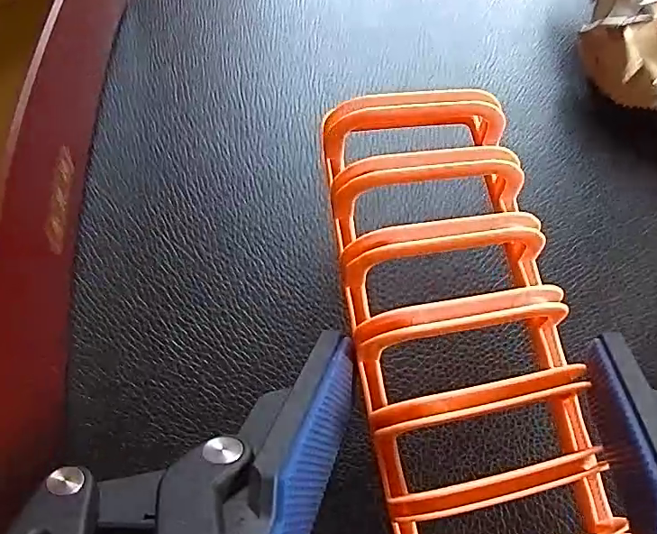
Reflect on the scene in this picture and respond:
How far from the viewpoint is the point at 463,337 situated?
16.3 cm

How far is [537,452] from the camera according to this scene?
0.481 feet

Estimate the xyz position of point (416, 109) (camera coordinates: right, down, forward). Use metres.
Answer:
(0.021, -0.039, 0.133)

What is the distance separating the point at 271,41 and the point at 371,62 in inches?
1.74

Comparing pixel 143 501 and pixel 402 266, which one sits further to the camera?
pixel 402 266

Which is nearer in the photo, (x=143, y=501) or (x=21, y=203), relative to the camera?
(x=143, y=501)

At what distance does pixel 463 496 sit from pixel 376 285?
0.266 ft

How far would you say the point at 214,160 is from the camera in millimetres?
192

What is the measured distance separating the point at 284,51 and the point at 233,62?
2.2 centimetres

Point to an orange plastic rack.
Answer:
(464, 334)

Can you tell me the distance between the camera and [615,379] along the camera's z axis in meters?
0.092

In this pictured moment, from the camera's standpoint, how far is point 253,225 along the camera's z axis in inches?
7.11

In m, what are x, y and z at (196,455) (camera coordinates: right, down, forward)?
(-0.023, 0.031, 0.085)

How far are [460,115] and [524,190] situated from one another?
0.065 metres

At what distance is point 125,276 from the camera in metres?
0.173

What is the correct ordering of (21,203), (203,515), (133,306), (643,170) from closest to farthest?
(203,515), (21,203), (133,306), (643,170)

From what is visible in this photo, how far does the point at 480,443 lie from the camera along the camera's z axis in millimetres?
149

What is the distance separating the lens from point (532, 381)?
10.6 cm
